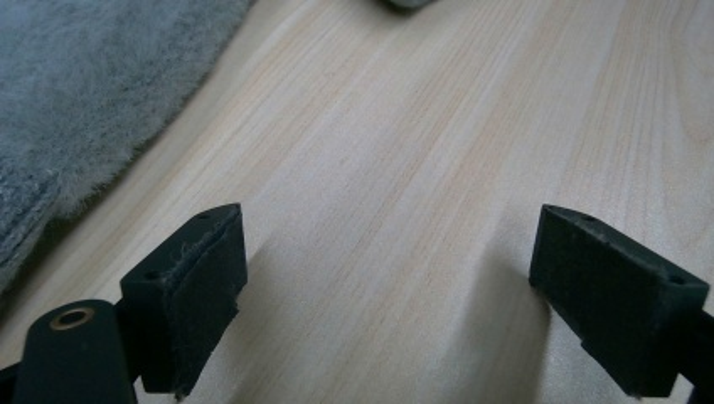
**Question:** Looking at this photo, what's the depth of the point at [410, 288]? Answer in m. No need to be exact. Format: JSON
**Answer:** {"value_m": 0.10}

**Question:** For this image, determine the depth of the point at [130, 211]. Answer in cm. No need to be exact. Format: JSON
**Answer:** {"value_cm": 11}

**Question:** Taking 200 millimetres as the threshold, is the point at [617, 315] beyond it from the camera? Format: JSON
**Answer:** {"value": false}

